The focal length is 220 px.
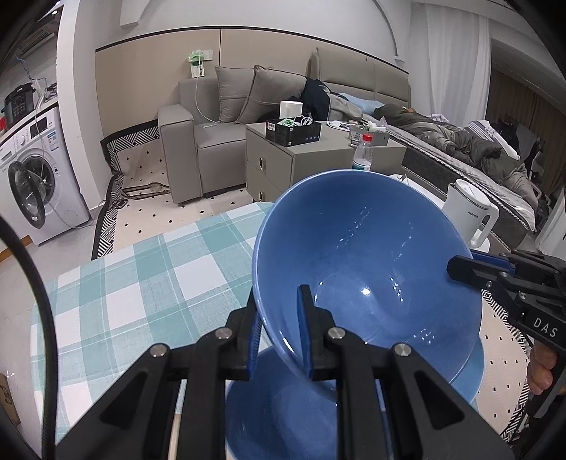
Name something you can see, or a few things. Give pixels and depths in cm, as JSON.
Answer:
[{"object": "raised blue bowl", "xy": [368, 262], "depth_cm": 18.4}]

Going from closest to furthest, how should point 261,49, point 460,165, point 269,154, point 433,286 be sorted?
1. point 433,286
2. point 269,154
3. point 460,165
4. point 261,49

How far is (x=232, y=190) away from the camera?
1.388 meters

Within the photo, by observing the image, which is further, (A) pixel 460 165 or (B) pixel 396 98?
(B) pixel 396 98

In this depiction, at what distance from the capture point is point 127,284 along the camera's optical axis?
0.318 m

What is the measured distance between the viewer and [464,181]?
476 mm

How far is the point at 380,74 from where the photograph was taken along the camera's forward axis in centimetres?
195.5

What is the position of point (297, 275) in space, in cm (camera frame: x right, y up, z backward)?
(1.2, -2.9, -15.4)

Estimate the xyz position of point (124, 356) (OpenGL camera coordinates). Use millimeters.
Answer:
(-234, -182, -223)

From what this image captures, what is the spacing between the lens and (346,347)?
0.070 m

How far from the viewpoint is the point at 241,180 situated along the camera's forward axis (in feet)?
4.382

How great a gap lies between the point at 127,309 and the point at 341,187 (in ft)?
1.199

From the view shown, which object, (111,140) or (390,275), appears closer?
(390,275)

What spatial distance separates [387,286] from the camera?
17.5 centimetres

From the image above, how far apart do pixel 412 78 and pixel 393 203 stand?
3.646 metres

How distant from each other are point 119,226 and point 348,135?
1.378m

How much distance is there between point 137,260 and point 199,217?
2.787ft

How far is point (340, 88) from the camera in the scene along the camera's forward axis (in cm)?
181.3
